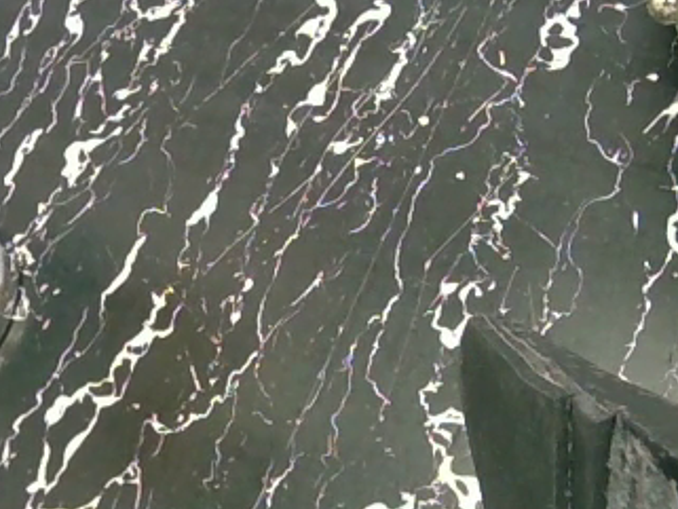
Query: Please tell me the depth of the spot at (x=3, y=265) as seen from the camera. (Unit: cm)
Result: about 56.7 cm
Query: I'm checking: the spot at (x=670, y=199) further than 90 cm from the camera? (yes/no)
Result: no
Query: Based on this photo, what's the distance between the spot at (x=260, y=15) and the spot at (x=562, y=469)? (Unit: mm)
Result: about 555 mm
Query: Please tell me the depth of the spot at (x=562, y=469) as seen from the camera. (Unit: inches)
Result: about 4.2 in
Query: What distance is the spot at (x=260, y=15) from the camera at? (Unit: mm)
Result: about 616 mm
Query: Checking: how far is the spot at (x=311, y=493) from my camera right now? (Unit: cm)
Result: about 45.3 cm
